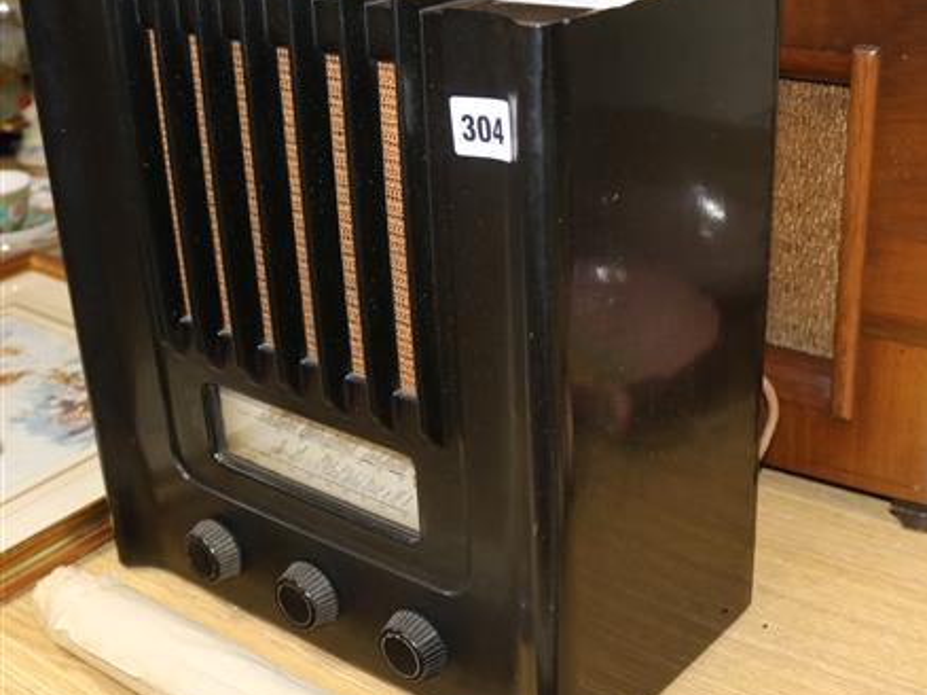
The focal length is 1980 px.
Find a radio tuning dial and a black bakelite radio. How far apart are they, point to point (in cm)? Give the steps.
Radio tuning dial: pixel (413, 647), depth ≈ 112.3 cm
Black bakelite radio: pixel (428, 306), depth ≈ 105.6 cm
Gap in the image plane ≈ 19.3 cm
Depth gap = 112.3 − 105.6 = 6.7 cm
Straight-line distance = √(gap in the image plane² + depth gap²) = √(19.3² + 6.7²) = 20.4 cm
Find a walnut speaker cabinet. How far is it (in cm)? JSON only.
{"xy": [915, 195], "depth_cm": 124.5}
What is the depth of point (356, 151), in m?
1.043
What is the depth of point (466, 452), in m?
1.073
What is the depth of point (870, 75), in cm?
123.0
